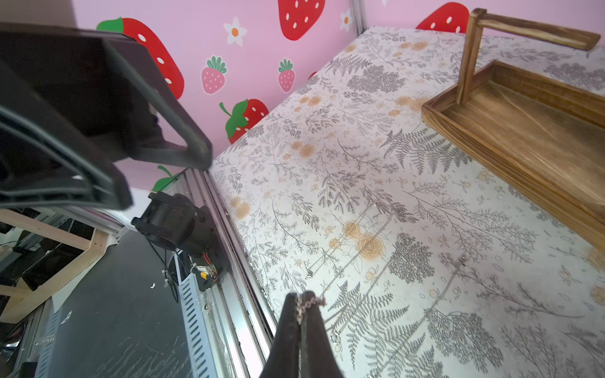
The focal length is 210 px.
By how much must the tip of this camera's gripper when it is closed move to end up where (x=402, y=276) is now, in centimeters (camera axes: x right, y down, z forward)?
(14.6, 7.0, 20.5)

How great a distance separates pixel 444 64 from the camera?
494 mm

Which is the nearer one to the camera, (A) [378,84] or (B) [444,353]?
(B) [444,353]

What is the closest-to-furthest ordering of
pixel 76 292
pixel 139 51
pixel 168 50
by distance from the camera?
pixel 139 51 → pixel 168 50 → pixel 76 292

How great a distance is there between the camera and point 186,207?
16.06 inches

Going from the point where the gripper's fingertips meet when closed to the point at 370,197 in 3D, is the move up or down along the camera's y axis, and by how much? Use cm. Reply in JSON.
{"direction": "up", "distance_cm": 2.9}

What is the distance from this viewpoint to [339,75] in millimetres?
643

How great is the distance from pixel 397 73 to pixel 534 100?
0.880ft

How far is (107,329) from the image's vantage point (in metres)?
0.456

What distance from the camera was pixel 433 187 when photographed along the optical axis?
1.150 feet

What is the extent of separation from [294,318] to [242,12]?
70.5 cm

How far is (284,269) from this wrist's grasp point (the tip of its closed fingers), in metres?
0.295

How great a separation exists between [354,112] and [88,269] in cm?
83.0

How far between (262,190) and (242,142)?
0.219 metres

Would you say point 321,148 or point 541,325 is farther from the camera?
point 321,148

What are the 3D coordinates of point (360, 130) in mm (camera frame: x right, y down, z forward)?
(140, -115, 484)

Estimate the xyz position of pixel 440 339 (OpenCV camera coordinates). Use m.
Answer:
(0.168, 0.170, 0.250)

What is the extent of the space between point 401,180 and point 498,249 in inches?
6.08

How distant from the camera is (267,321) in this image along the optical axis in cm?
34.2

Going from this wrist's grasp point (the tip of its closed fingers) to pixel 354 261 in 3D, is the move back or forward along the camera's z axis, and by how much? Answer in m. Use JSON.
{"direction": "forward", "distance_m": 0.240}

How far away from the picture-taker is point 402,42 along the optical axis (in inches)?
23.86

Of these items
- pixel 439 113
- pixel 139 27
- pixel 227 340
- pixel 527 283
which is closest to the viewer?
pixel 527 283

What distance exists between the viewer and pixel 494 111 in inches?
15.05

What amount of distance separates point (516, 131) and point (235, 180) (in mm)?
574

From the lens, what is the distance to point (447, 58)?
0.501m

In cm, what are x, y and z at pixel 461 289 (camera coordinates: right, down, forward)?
(20.5, 12.3, 26.7)
